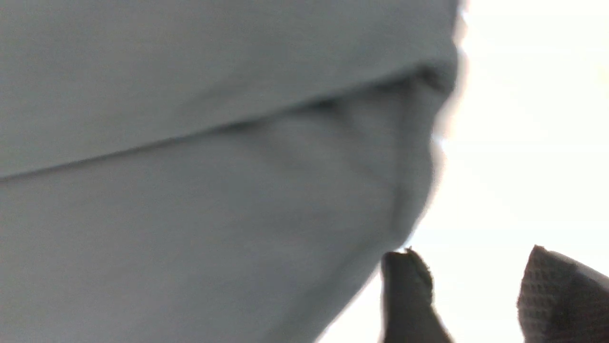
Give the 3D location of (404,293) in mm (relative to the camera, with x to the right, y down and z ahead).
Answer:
(21, 25, 93)

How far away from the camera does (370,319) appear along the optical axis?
206 mm

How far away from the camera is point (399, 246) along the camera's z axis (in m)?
0.203

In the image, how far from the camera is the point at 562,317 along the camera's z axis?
10.1cm

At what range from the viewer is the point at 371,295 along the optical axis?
0.672 ft

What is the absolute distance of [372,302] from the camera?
0.673ft

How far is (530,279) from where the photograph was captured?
0.114 meters

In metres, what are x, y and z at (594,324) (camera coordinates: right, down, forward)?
(0.061, 0.031, 0.091)

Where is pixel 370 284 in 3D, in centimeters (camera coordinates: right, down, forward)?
(3.0, 5.1, 20.4)

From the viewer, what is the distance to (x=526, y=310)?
0.379 ft

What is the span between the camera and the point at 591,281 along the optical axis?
9.9 cm

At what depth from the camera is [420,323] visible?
0.084 m
